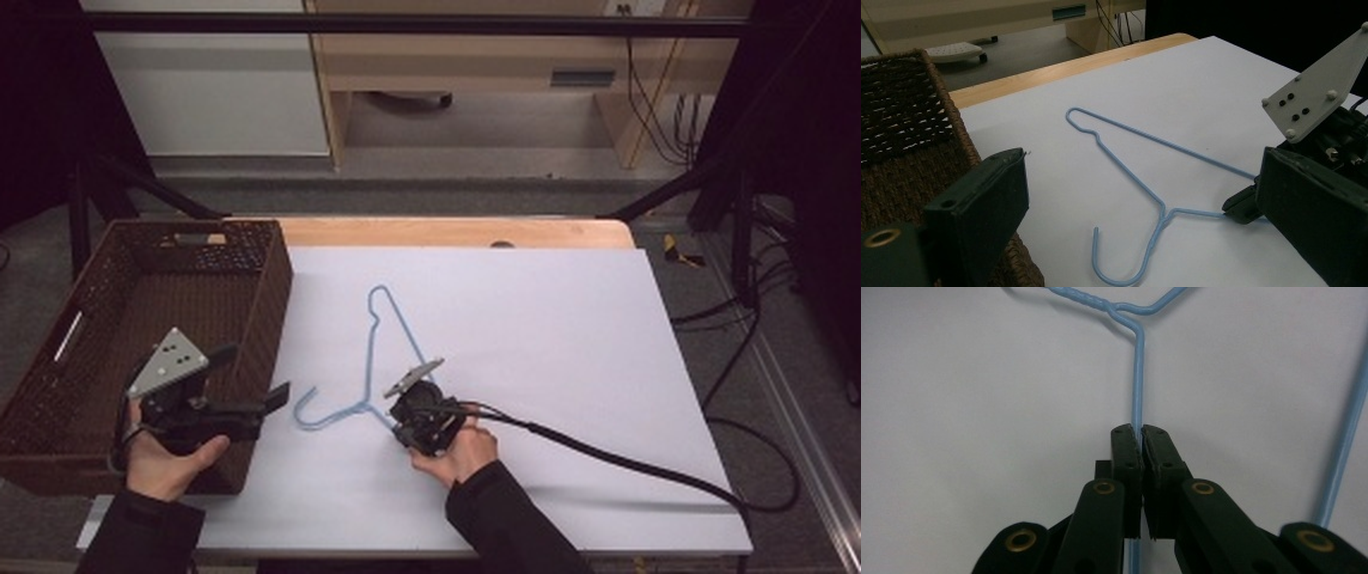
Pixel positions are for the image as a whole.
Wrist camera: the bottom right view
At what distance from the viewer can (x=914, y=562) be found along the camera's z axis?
0.11 metres

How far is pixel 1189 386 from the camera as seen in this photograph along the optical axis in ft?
0.40

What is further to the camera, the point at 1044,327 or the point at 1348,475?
the point at 1044,327

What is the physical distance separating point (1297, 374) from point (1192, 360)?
0.155 ft

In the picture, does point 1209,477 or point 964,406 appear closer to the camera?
point 1209,477

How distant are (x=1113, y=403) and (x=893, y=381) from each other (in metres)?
0.12

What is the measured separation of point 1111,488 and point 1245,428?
0.252 ft

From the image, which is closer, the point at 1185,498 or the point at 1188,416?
the point at 1185,498

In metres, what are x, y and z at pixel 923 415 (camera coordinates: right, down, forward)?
(-0.098, -0.008, 0.132)

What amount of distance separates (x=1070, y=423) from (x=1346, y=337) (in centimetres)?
13.4

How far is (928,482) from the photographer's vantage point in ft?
0.40

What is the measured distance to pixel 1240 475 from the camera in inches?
4.30

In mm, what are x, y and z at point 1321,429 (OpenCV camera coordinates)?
(89, 0, 111)

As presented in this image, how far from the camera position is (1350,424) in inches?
4.32

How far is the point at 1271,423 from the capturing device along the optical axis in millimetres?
113

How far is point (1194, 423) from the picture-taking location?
0.12 m

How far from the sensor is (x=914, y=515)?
0.391 ft
